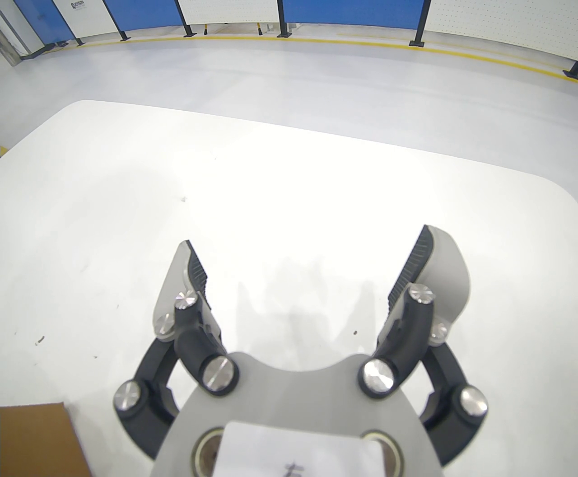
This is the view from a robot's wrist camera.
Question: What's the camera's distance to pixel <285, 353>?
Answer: 0.18m

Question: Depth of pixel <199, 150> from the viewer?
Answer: 0.34m

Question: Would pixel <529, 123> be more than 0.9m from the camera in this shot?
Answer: yes

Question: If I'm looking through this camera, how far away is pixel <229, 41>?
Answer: 2.70m

